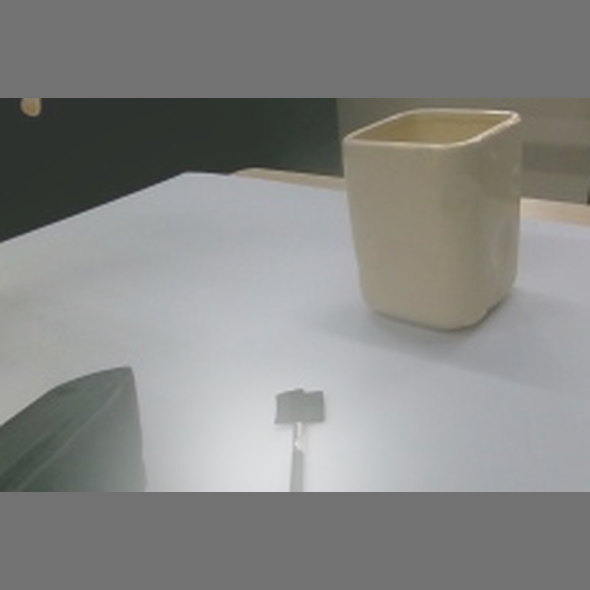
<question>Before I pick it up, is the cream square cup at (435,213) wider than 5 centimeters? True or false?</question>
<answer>True.</answer>
